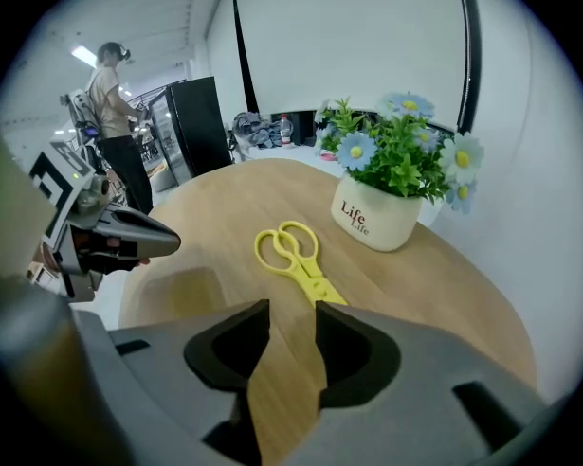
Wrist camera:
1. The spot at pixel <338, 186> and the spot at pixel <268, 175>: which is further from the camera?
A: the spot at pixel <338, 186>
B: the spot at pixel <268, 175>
B: the spot at pixel <268, 175>
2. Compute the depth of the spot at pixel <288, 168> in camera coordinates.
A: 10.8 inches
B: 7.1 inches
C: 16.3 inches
C: 16.3 inches
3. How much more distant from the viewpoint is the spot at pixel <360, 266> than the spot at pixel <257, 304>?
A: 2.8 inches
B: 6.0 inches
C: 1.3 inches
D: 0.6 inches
A: 2.8 inches
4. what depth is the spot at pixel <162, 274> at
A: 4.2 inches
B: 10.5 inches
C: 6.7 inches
C: 6.7 inches
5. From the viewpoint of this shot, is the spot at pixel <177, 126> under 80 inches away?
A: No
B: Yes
B: Yes
